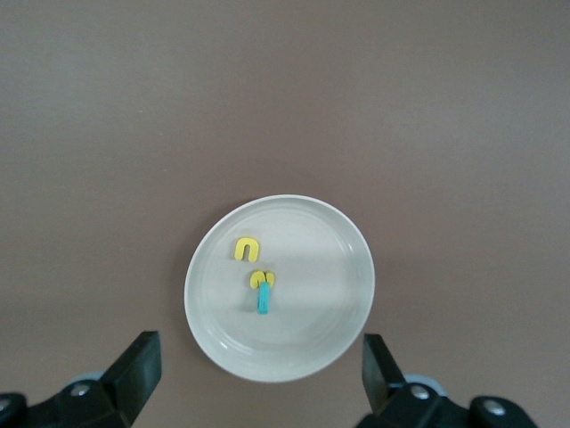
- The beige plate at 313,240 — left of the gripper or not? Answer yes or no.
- No.
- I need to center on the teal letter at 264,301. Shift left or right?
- Left.
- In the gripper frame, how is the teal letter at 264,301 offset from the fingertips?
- 1.1 cm to the left / 4.9 cm down / 18.1 cm forward.
